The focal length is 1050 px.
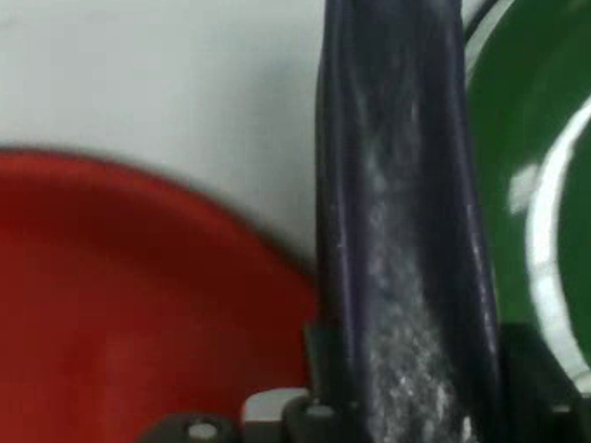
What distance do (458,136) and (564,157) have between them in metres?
0.118

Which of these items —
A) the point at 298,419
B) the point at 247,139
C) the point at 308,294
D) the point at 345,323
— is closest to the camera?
the point at 298,419

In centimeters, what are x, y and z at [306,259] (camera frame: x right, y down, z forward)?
(0.3, 1.1, 29.5)

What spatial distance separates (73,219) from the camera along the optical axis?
0.289 metres

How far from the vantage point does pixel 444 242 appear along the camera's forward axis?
178 mm

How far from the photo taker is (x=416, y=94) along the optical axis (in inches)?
7.30

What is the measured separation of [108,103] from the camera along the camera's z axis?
31.6 cm

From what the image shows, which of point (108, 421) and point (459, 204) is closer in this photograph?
point (459, 204)

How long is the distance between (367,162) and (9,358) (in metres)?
0.151

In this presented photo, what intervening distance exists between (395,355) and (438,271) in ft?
0.053

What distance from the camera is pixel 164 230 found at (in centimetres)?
27.6

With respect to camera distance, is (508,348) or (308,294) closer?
(508,348)

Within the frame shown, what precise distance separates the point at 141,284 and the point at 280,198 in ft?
0.153

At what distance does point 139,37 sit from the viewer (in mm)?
322

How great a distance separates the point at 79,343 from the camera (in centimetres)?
29.0

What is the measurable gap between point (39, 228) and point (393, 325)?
0.499 ft

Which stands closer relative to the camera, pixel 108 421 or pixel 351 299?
pixel 351 299

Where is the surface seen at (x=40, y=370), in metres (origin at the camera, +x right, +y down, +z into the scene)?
(-0.070, 0.041, 0.289)

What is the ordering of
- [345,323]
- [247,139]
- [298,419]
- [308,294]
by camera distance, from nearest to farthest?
1. [298,419]
2. [345,323]
3. [308,294]
4. [247,139]

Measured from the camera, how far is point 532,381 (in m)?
0.157

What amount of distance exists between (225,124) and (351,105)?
0.426 feet

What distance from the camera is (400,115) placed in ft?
0.604

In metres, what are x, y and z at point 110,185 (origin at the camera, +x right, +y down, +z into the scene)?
(-0.049, -0.010, 0.275)
